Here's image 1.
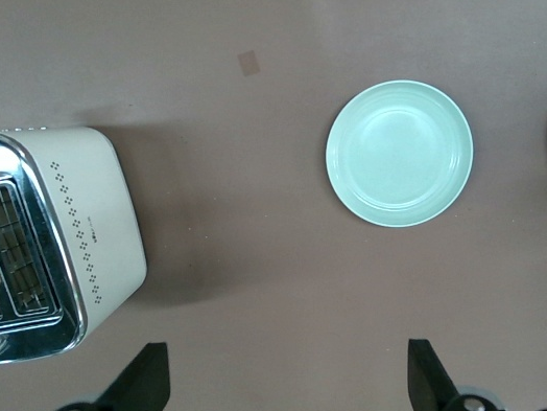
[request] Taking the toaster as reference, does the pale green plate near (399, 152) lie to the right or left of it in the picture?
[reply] Right.
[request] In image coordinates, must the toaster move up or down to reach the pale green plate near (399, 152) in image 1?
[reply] Up.
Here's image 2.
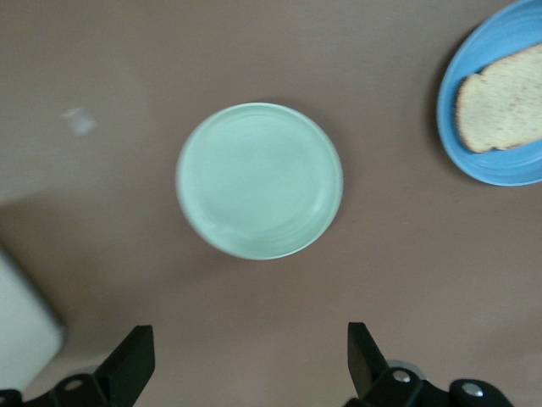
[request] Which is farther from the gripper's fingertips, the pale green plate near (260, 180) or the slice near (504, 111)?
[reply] The slice.
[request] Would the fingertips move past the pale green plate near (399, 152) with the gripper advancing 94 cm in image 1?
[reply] Yes.
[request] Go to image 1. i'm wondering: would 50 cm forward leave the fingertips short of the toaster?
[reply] No.
